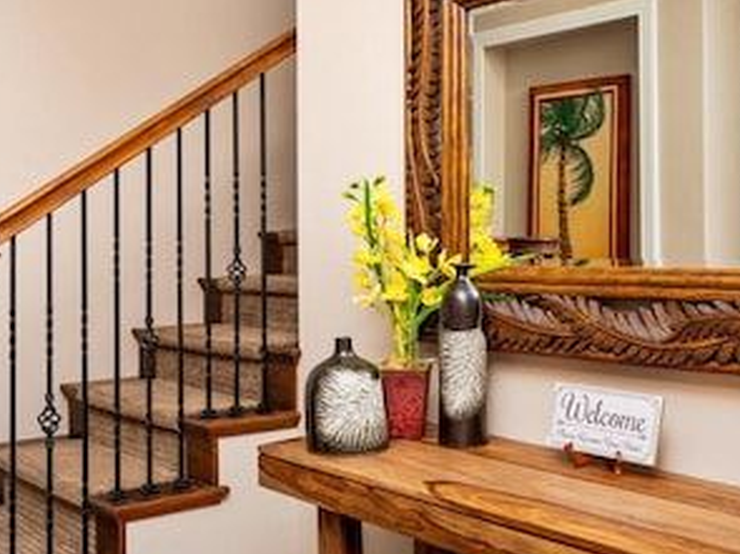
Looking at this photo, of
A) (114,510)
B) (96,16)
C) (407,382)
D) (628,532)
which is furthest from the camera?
(96,16)

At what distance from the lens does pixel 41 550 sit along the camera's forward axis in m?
2.65

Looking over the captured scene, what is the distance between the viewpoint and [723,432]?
5.64ft

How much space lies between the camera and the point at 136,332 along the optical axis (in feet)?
11.5

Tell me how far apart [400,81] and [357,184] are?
0.27m

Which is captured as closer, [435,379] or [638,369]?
[638,369]

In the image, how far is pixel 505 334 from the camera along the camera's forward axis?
2044 mm

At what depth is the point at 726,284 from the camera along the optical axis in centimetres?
166

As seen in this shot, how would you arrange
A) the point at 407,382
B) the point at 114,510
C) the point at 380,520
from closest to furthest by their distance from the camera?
the point at 380,520
the point at 407,382
the point at 114,510

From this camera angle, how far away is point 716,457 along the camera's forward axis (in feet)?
5.69

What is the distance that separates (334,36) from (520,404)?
105 centimetres

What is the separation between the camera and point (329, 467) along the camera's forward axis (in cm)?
185

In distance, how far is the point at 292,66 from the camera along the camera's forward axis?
4.01 m

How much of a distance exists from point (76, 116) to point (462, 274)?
1.93 m

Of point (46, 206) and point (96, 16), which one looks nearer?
point (46, 206)

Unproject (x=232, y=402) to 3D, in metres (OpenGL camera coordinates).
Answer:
(-0.42, -0.38, -3.01)

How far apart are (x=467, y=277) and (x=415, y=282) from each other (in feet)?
0.41

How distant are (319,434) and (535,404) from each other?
45cm

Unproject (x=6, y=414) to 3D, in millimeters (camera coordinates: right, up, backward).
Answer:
(-1228, -465, -3327)

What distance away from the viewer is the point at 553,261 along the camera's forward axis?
1.96 m

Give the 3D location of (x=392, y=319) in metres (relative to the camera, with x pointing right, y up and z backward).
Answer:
(0.05, -0.09, -2.12)

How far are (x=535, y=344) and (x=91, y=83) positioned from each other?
211 centimetres

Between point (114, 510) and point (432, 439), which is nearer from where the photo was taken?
point (432, 439)
